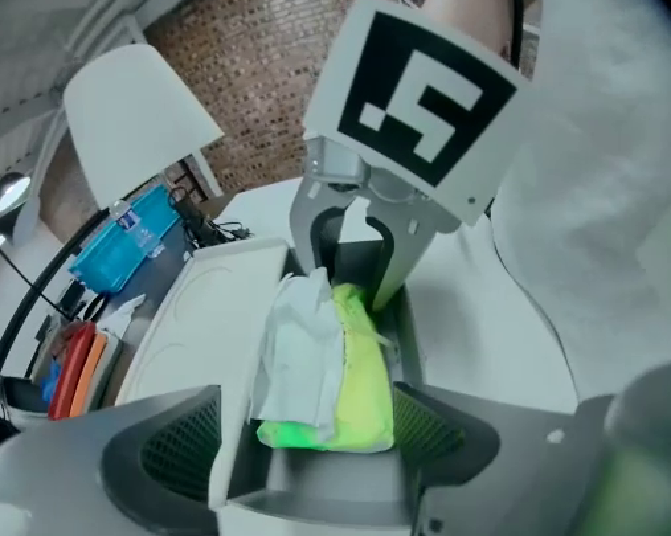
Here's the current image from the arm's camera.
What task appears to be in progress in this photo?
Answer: Grippers appear to be placing a soft item into, or removing it from, an open box.
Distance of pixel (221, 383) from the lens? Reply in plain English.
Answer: Pixel (221, 383) has a depth from the camera of 11.8cm.
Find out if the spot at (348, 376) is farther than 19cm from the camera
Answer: no
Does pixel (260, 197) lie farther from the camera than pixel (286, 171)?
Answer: no
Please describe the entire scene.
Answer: Two grippers are positioned around an open grey and white box that holds a bright yellow-green item with a pale sheet on top. The box rests on a white surface, and one of the grippers bears a black and white square marker. A blue bin, a plastic bottle, a white lampshade-like object and a brick surface are visible in the background.
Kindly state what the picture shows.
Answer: The picture shows an open box containing a yellow-green item and a pale sheet, with a gripper bearing a black and white marker reaching in from above.
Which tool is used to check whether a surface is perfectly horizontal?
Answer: A spirit level
